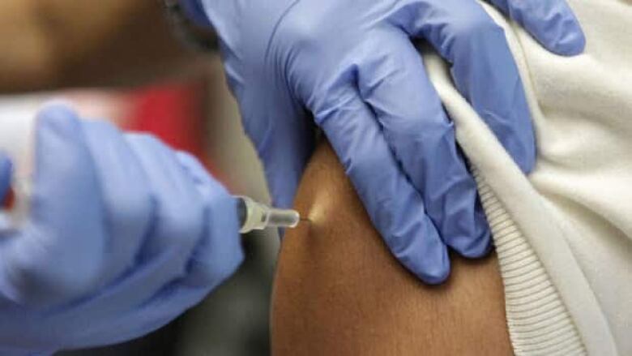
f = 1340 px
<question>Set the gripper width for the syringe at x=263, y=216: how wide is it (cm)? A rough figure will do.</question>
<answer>Just about 1 cm.</answer>
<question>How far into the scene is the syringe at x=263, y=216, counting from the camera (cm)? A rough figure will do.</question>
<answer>Maybe 51 cm.</answer>
